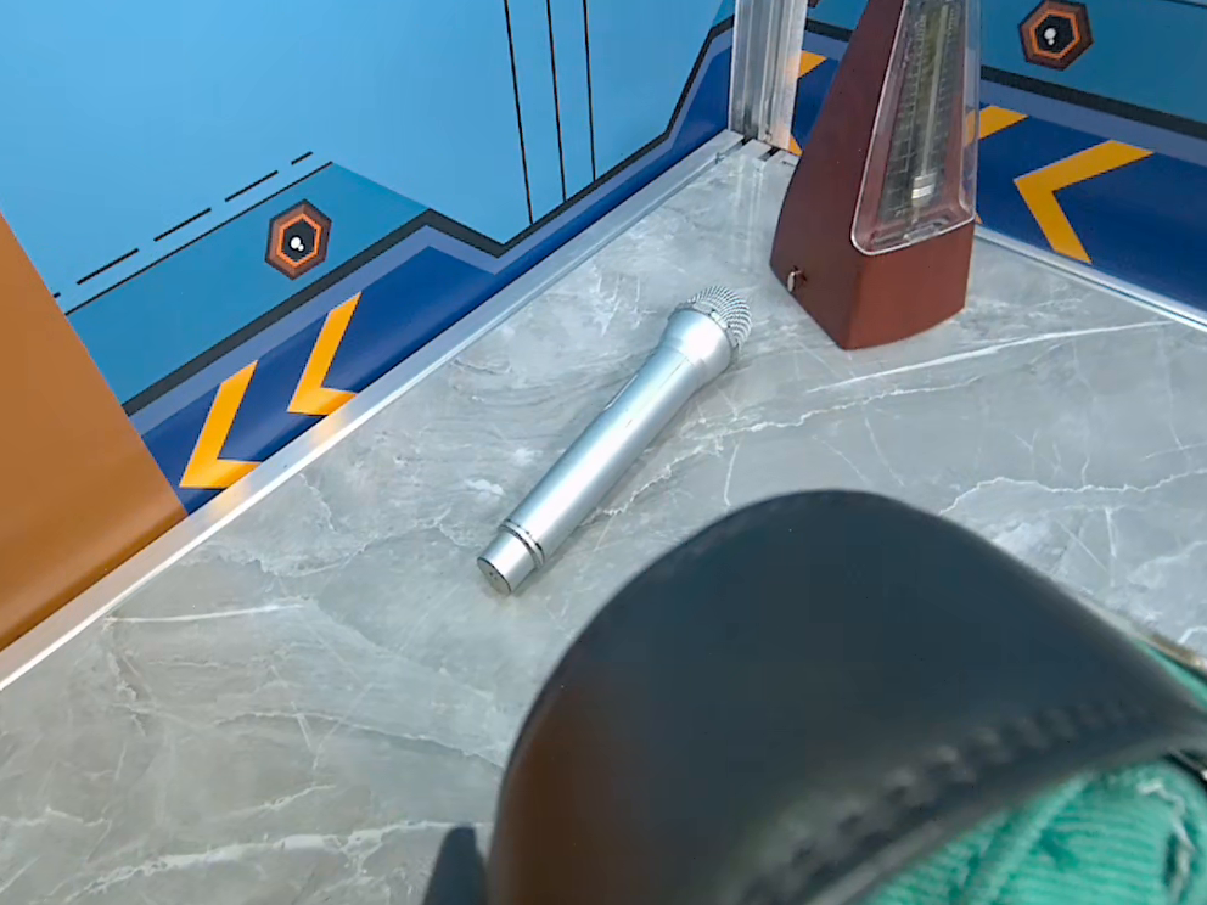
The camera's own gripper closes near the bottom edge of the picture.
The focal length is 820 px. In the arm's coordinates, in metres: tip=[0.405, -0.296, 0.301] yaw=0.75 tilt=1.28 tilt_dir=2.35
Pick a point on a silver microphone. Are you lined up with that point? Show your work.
Silver microphone: pixel (707, 330)
Where the gripper would land if it went straight down: (509, 867)
Gap right in the picture ≈ 0.101 m
Gap up in the picture ≈ 0.364 m
Picture right, in the arm's axes = (cos(yaw), sin(yaw)) = (cos(0.75), sin(0.75)) = (0.732, 0.682)
Picture up, in the arm's axes = (-sin(yaw), cos(yaw)) = (-0.682, 0.732)
Move = gap right * picture right + gap up * picture up = 0.101 * (0.732, 0.682) + 0.364 * (-0.682, 0.732) = (-0.174, 0.335) m
New position = tip + move = (0.405, -0.296) + (-0.174, 0.335) = (0.231, 0.039) m
Distance to move = sqrt((-0.174)^2 + 0.335^2) = 0.377 m
Lined up (within 0.02 m)? 0.377 >= 0.02, so no
